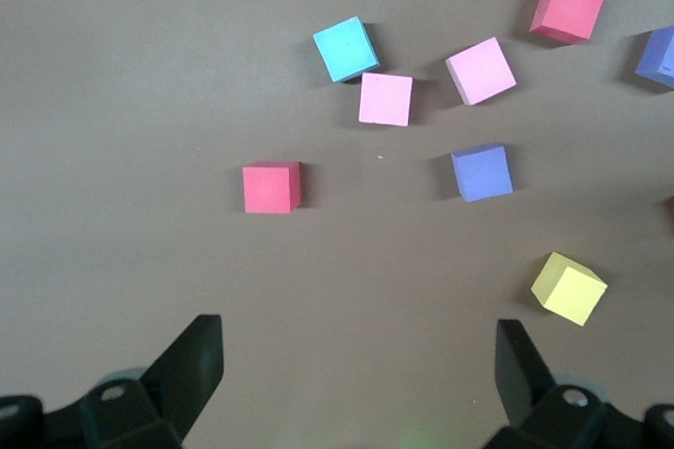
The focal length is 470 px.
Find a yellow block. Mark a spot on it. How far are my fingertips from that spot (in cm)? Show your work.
Where the fingertips would meet: at (359, 344), depth ≈ 16.4 cm
Yellow block: at (566, 288), depth ≈ 59.5 cm
Forward = object depth − fingertip depth = 59.5 − 16.4 = 43.1 cm
Right of the fingertips ≈ 23.8 cm
Down from the fingertips ≈ 9.2 cm
Total distance = √(forward² + right² + down²) = √(43.1² + 23.8² + 9.2²) = 50.1 cm
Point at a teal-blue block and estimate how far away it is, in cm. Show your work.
Position in the image: (343, 45)
Edge pixels: (335, 26), (357, 75)
Size in the image = √((357 − 335)² + (75 − 26)²) = 54 px
Physical size ≈ 6.4 cm
Distance = focal length × physical size ÷ size in the image = 470 × 6.4 ÷ 54 = 55.7 cm
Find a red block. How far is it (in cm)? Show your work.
Position in the image: (271, 183)
Edge pixels: (272, 161), (272, 212)
Size in the image = 212 − 161 = 51 px
Physical size ≈ 6.4 cm
Distance = focal length × physical size ÷ size in the image = 470 × 6.4 ÷ 51 = 59.0 cm
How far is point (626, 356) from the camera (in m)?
0.667
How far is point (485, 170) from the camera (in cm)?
57.5
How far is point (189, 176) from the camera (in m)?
0.650
